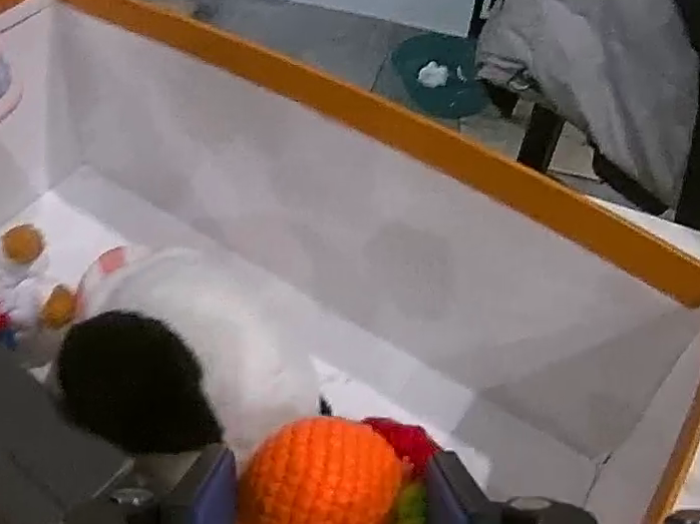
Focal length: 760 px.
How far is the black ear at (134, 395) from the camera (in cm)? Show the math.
True size ≈ 4.1 cm
Edge pixels: (107, 312), (154, 453)
Apparent size = √((154 - 107)² + (453 - 312)²) = 149 px
Depth = focal length × true size / apparent size = 760 × 4.1 / 149 = 20.9 cm
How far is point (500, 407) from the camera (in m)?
0.299
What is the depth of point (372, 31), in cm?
180.8
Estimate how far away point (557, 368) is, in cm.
26.5
